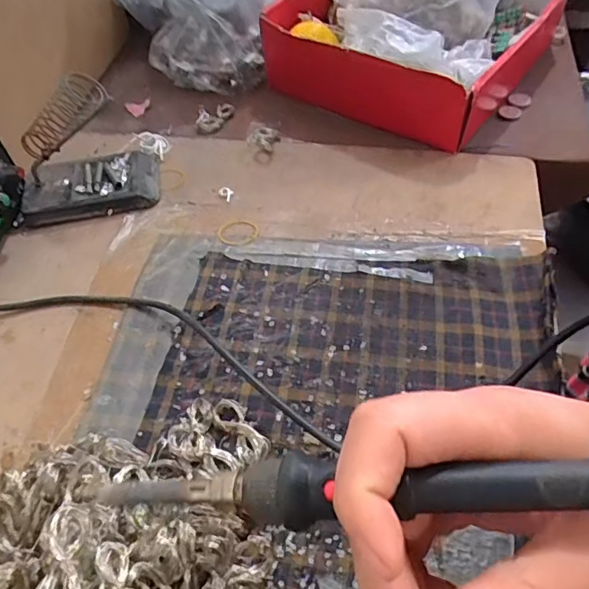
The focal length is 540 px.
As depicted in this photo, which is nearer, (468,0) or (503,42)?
(468,0)

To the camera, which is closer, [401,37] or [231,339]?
[231,339]

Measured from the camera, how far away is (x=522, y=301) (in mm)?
359

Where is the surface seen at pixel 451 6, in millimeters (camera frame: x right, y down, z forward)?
(133, -243, 456)

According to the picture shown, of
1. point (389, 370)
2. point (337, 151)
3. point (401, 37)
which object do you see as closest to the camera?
point (389, 370)

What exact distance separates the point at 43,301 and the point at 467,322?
29.5 cm

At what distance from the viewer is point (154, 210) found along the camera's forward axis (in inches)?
17.50

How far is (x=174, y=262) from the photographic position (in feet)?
1.32

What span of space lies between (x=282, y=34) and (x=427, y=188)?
0.19m

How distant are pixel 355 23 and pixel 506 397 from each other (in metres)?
0.42

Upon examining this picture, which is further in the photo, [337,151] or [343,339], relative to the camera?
[337,151]

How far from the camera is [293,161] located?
466 millimetres

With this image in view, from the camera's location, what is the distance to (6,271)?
0.41 meters

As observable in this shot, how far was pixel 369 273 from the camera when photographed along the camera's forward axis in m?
0.39

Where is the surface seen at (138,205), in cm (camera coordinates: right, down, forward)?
(-12.8, -7.3, 44.1)

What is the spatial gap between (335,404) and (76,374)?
17.0 cm

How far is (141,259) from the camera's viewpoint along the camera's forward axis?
410mm

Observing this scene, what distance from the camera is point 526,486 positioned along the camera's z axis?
0.492ft

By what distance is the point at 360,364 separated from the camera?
0.34 metres

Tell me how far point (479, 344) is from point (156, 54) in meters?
0.44

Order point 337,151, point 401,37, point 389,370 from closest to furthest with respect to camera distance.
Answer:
point 389,370, point 401,37, point 337,151

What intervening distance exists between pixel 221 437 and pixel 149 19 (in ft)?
1.52

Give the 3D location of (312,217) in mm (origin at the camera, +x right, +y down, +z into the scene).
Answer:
(14, -61, 428)
